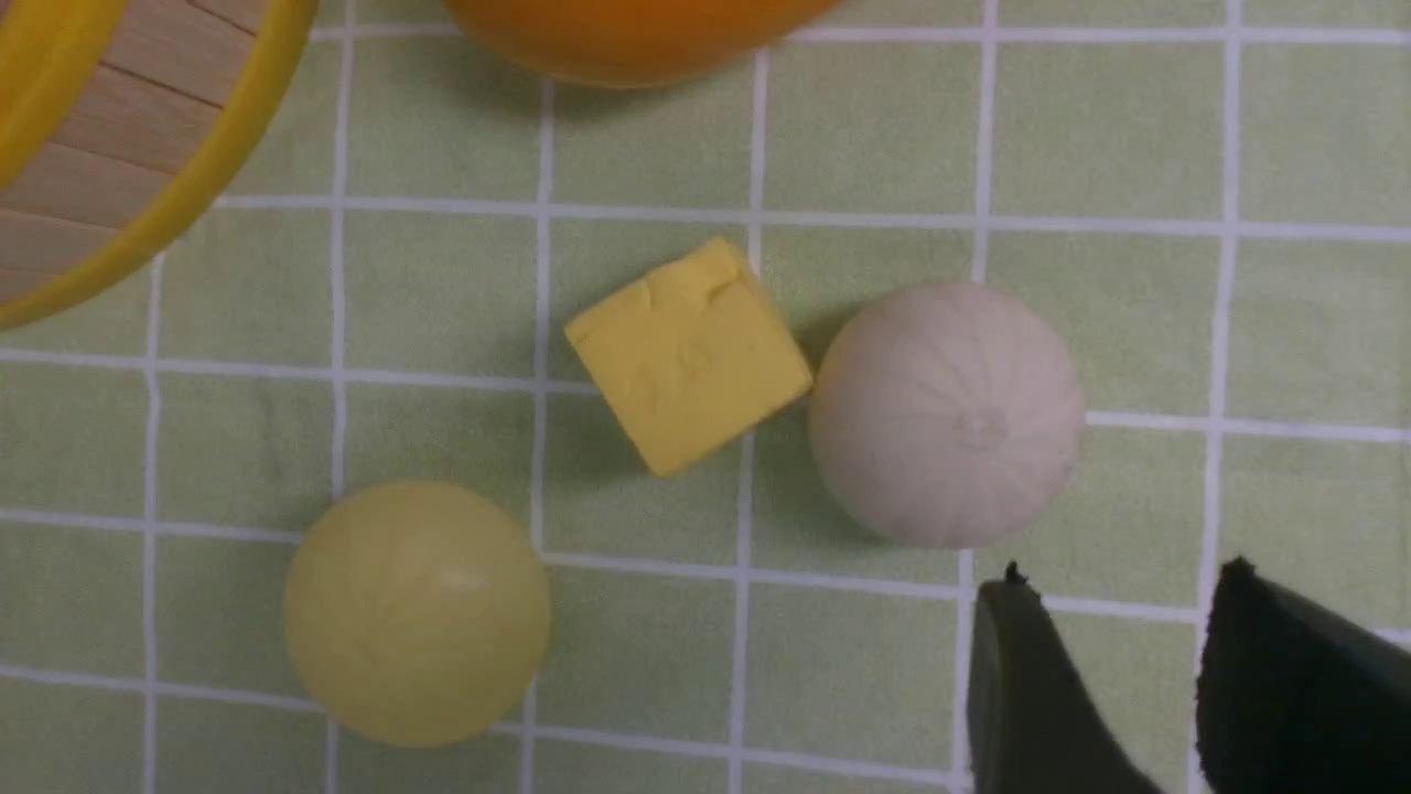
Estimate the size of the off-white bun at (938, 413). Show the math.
Actual size ≈ 4.8 cm
Edges: (816, 390), (1080, 440)
Apparent size = √((1080 − 816)² + (440 − 390)²) = 269 px
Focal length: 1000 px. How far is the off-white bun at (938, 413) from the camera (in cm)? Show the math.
Distance = focal length × actual size / apparent size = 1000 × 4.8 / 269 = 17.8 cm
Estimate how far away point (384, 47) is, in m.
0.233
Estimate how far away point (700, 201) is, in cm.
22.2
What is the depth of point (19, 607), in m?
0.251
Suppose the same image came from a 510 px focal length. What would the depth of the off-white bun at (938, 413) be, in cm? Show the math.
Distance = focal length × actual size / apparent size = 510 × 4.8 / 269 = 9.1 cm
